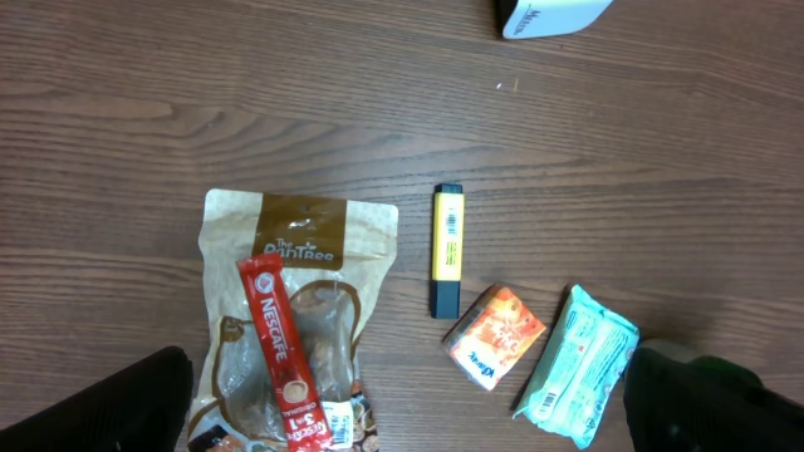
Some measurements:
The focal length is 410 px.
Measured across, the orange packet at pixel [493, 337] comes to 76 millimeters.
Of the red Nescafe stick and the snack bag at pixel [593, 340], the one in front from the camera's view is the red Nescafe stick.
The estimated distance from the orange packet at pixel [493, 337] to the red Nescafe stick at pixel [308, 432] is 165 millimeters.
